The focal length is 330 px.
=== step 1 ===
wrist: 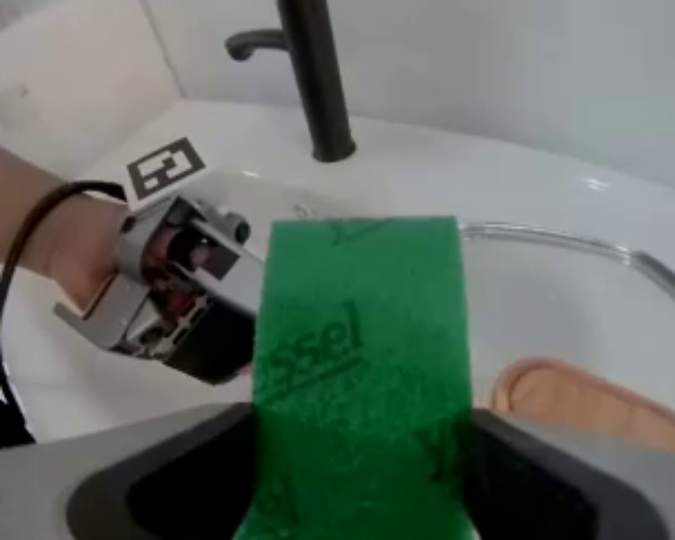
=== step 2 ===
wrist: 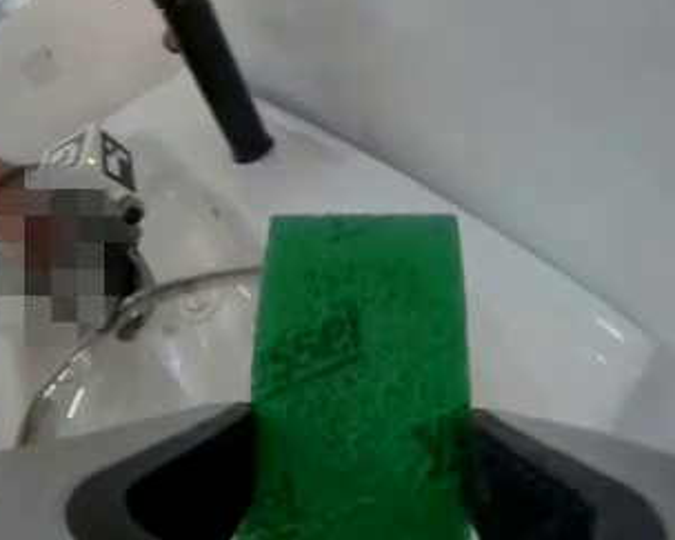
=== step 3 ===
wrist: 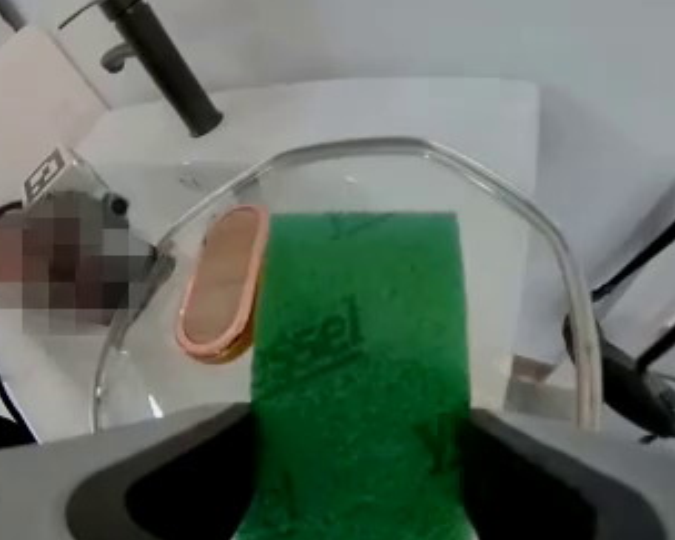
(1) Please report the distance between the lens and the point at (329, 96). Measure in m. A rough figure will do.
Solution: 0.29 m
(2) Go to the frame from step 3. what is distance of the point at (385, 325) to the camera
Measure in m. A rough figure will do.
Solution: 0.10 m
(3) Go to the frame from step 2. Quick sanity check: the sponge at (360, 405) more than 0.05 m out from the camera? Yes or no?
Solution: yes
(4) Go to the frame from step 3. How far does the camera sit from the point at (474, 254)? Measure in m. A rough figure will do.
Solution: 0.18 m
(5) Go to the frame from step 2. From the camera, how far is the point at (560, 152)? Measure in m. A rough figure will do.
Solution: 0.13 m
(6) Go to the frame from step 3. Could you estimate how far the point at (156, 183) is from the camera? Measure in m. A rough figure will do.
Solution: 0.39 m
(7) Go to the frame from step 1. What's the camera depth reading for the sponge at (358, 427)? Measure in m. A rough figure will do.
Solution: 0.10 m
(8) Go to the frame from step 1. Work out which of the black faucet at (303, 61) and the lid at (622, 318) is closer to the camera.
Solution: the lid
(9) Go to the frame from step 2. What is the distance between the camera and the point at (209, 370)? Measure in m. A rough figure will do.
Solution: 0.21 m
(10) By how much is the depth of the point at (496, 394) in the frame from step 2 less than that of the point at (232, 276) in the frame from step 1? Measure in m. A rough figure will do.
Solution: 0.03 m
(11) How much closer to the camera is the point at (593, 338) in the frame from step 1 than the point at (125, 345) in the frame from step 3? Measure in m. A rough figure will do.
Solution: 0.05 m
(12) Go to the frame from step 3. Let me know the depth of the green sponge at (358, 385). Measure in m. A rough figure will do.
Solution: 0.10 m
